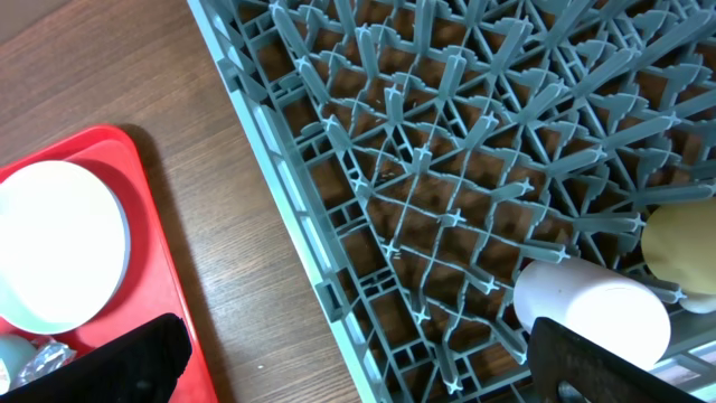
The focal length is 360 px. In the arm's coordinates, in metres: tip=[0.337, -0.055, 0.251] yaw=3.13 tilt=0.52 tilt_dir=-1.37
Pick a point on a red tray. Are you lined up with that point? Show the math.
Red tray: at (101, 149)
Where the gripper would land: (386, 258)
Error right in the image ≈ -0.323 m
Error up in the image ≈ 0.114 m
Image right, in the arm's axes = (cos(yaw), sin(yaw)) = (cos(3.13), sin(3.13)) = (-1.000, 0.012)
Image up, in the arm's axes = (-sin(yaw), cos(yaw)) = (-0.012, -1.000)
Move = error right × image right + error up × image up = -0.323 × (-1.000, 0.012) + 0.114 × (-0.012, -1.000) = (0.322, -0.118) m
Goal = tip + move = (0.337, -0.055) + (0.322, -0.118) = (0.659, -0.173) m
Length of the move = √(0.322² + (-0.118)²) = 0.343 m
Lined up (within 0.02 m)? 0.343 ≥ 0.02, so no
